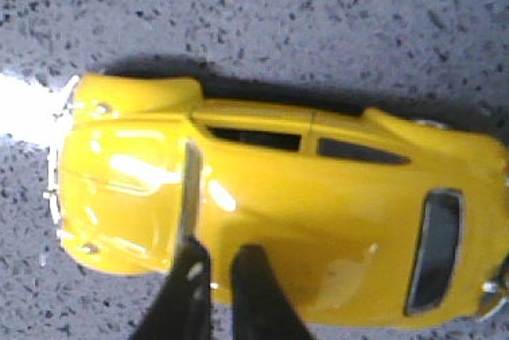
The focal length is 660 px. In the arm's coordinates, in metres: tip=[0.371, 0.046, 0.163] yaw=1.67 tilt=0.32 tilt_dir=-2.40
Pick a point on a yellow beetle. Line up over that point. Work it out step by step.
Yellow beetle: pixel (388, 220)
Spot straight below the gripper: (254, 216)
Gap right in the image ≈ 0.031 m
Gap up in the image ≈ 0.009 m
Image right, in the arm's axes = (cos(yaw), sin(yaw)) = (cos(1.67), sin(1.67)) = (-0.099, 0.995)
Image up, in the arm's axes = (-sin(yaw), cos(yaw)) = (-0.995, -0.099)
Move = gap right · image right + gap up · image up = 0.031 · (-0.099, 0.995) + 0.009 · (-0.995, -0.099) = (-0.012, 0.030) m
Target = tip + move = (0.371, 0.046) + (-0.012, 0.030) = (0.359, 0.076) m
Length of the move = √((-0.012)² + 0.030²) = 0.032 m
Lined up before moving (within 0.02 m)? 0.032 ≥ 0.02, so no
